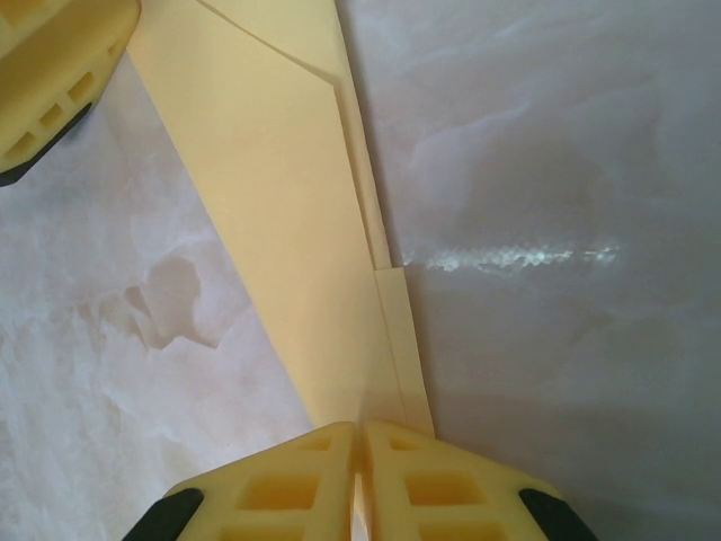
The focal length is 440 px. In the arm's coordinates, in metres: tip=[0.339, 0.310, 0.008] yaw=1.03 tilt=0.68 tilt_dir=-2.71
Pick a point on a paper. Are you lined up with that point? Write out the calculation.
Paper: at (270, 214)
Spot straight below the gripper: (367, 440)
Error right in the image ≈ -0.024 m
Error up in the image ≈ 0.048 m
Image right, in the arm's axes = (cos(yaw), sin(yaw)) = (cos(1.03), sin(1.03)) = (0.515, 0.857)
Image up, in the arm's axes = (-sin(yaw), cos(yaw)) = (-0.857, 0.515)
Move = error right × image right + error up × image up = -0.024 × (0.515, 0.857) + 0.048 × (-0.857, 0.515) = (-0.053, 0.004) m
New position = tip + move = (0.339, 0.310) + (-0.053, 0.004) = (0.286, 0.314) m
Distance to move = √((-0.053)² + 0.004²) = 0.053 m
Lined up (within 0.02 m)? 0.053 ≥ 0.02, so no
